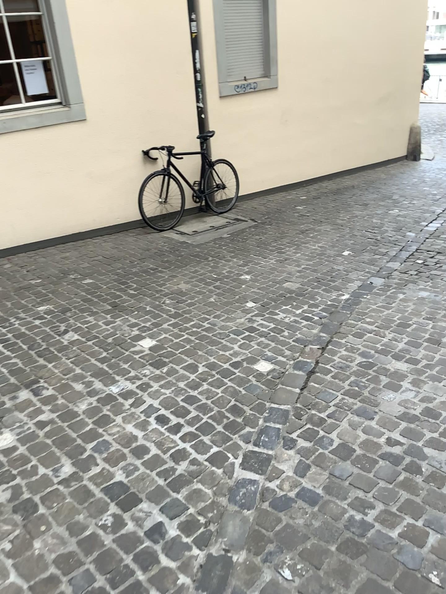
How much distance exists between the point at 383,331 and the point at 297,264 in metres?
1.43

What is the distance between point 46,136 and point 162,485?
3975 mm

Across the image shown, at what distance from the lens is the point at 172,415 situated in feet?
8.15

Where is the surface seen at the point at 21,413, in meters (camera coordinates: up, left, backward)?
(-0.63, 1.03, -2.53)

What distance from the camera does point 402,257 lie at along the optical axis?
15.1 feet

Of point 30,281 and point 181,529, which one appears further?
point 30,281

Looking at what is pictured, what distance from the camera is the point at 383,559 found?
1668mm

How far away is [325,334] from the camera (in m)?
3.25

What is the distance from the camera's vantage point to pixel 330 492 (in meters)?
1.97

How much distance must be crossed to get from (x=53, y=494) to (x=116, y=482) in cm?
25

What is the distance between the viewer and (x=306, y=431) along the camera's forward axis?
2322 mm

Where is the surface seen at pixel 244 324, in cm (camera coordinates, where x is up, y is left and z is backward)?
(-24, -15, -339)

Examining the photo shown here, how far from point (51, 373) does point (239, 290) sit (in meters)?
1.66

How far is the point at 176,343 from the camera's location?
3.17 meters

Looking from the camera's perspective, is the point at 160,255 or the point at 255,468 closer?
the point at 255,468

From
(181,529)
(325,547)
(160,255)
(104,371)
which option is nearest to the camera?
(325,547)

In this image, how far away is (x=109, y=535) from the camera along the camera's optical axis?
5.99ft

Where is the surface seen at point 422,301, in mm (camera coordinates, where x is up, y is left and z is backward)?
(-83, -1487, -3666)

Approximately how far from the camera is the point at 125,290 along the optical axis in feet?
13.2

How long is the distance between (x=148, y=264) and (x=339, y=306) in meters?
1.85

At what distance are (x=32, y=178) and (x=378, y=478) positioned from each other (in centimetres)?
427

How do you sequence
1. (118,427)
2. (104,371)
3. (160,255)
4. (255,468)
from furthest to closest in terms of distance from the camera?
(160,255) → (104,371) → (118,427) → (255,468)

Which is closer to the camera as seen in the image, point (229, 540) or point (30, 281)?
point (229, 540)
